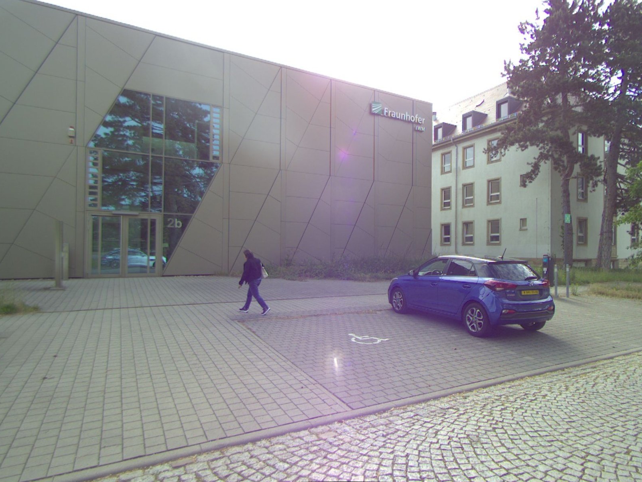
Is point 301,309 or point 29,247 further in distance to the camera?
point 29,247

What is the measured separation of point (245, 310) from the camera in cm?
908

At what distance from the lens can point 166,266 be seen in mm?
17223

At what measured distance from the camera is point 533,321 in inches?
307

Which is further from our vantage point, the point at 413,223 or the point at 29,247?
the point at 413,223

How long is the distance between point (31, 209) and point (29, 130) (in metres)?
2.78

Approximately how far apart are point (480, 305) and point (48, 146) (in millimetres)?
16170

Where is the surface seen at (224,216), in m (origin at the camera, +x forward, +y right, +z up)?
(18.27, -4.35, 1.05)

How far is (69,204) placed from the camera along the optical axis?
15.7 meters

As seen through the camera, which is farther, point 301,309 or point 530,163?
point 530,163

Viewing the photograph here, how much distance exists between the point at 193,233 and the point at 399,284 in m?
11.2

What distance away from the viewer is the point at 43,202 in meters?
15.4

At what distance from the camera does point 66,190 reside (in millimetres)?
15699

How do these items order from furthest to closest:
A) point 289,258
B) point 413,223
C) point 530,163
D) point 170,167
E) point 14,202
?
point 170,167 > point 530,163 > point 413,223 > point 289,258 > point 14,202

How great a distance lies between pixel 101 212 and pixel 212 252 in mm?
4481

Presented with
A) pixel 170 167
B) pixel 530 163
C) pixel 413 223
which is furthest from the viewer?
pixel 170 167

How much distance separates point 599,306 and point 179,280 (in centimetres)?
1361

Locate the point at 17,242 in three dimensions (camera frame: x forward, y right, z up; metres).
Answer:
(15.06, -10.89, -0.04)

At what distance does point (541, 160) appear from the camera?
1160 inches

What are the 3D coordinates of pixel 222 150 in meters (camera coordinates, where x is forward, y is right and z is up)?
(18.31, -4.41, 3.94)

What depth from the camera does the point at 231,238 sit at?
18.5 metres

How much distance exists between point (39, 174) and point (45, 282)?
4.43 metres

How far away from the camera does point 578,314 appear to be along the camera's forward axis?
9237 mm
